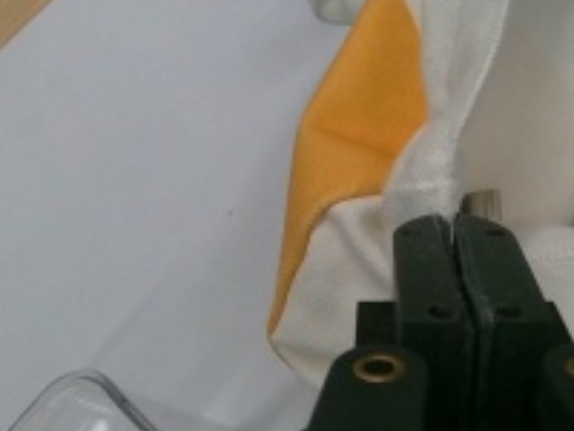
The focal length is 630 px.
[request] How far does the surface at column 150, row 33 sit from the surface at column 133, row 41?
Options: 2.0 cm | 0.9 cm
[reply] 0.9 cm
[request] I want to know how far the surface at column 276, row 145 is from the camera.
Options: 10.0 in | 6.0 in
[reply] 10.0 in
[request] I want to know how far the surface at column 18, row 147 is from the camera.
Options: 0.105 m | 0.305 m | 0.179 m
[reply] 0.305 m
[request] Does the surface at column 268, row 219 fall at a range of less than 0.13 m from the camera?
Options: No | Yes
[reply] No
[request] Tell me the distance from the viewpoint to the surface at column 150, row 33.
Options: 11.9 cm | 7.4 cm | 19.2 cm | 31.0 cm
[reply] 31.0 cm
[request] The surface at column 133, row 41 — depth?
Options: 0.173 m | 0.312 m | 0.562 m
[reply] 0.312 m
